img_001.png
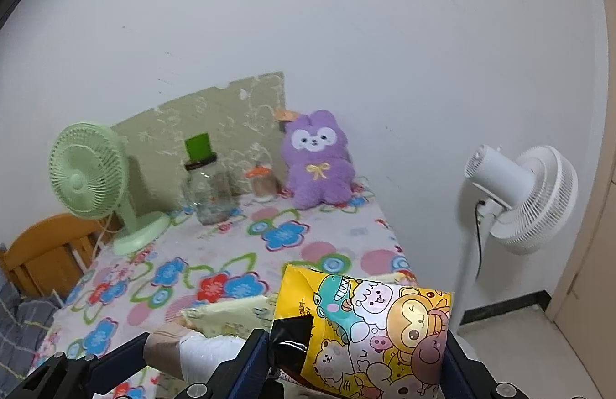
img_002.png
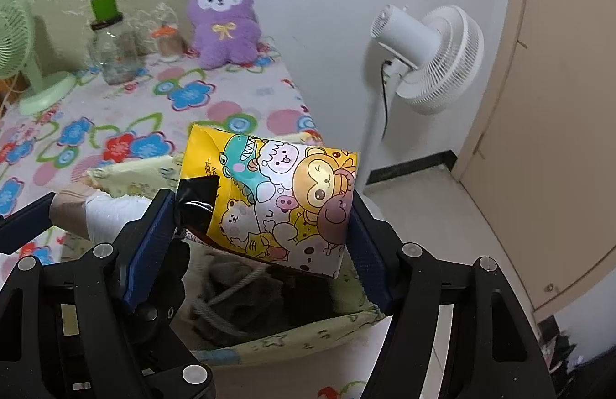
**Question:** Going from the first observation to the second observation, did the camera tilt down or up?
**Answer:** down

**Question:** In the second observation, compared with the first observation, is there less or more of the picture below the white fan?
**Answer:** more

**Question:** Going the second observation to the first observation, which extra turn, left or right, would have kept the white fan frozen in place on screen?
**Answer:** right

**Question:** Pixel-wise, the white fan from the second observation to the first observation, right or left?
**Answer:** right

